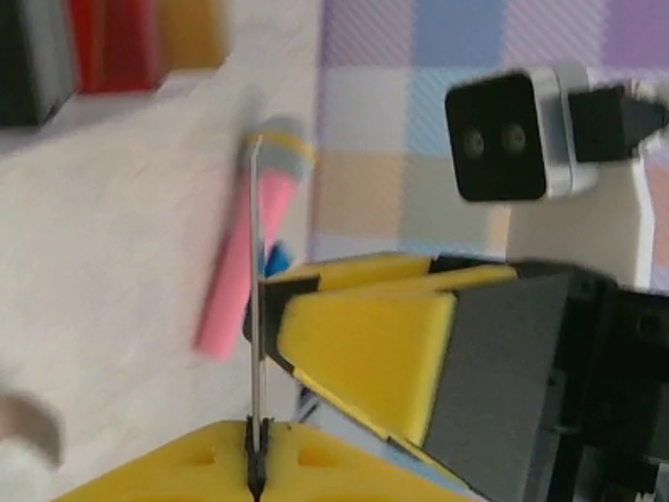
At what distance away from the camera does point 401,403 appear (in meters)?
0.15

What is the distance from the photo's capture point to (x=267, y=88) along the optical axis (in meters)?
0.51

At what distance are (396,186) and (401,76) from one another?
0.11 metres

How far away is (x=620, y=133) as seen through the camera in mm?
196

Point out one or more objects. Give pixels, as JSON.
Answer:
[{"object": "pink pen", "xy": [246, 251]}]

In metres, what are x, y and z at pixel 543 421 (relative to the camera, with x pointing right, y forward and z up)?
(0.052, 0.176, -0.043)

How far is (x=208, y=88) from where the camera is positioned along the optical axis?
1.358 feet

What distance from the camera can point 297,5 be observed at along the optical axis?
0.56 m

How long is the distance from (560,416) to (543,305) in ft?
0.11

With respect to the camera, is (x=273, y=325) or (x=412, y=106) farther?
(x=412, y=106)

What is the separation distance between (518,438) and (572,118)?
93 mm

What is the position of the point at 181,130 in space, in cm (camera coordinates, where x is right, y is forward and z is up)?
(-9.2, 38.6, 7.2)

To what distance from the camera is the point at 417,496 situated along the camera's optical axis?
0.236 feet

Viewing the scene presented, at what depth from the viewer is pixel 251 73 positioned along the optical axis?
0.48 meters

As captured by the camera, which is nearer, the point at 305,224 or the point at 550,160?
the point at 550,160

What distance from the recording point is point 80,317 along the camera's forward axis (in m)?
0.31

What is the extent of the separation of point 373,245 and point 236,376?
0.26 meters

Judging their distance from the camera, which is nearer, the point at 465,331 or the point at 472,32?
the point at 465,331
